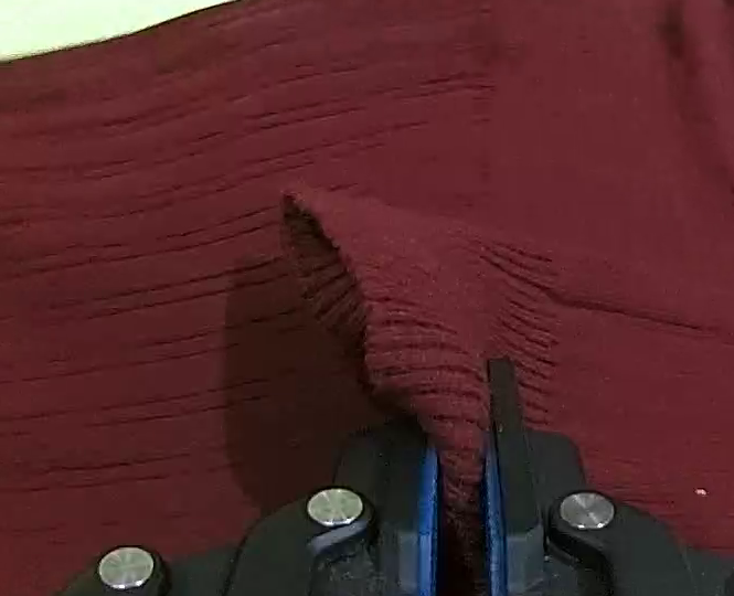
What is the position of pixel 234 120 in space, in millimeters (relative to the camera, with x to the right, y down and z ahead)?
(-33, -42, 161)

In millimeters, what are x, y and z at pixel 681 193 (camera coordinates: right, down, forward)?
(97, -31, 194)

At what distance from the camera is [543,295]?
0.533 feet

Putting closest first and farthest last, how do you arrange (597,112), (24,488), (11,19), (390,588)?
(390,588), (24,488), (11,19), (597,112)

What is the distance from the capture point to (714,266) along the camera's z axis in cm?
18.7

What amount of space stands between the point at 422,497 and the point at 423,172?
0.324 ft

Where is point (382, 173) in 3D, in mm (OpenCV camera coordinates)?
(4, -30, 166)

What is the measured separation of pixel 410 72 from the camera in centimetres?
17.7

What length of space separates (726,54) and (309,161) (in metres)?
0.17

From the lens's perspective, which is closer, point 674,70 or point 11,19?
point 11,19

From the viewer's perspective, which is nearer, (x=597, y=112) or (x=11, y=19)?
(x=11, y=19)

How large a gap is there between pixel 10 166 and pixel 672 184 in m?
0.19

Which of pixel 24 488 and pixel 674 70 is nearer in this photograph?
pixel 24 488

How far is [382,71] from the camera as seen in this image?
0.17 m

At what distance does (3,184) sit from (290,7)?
0.09 meters

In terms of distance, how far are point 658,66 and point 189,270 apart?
6.61 inches

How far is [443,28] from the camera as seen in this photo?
183mm

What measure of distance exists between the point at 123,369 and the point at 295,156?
0.07 m

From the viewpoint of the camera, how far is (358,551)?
8.1 cm

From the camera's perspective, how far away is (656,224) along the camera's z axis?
186 mm

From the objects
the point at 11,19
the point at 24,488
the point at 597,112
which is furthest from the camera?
the point at 597,112

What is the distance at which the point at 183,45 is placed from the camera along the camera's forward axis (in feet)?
0.54

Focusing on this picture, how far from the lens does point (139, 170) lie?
15.3cm
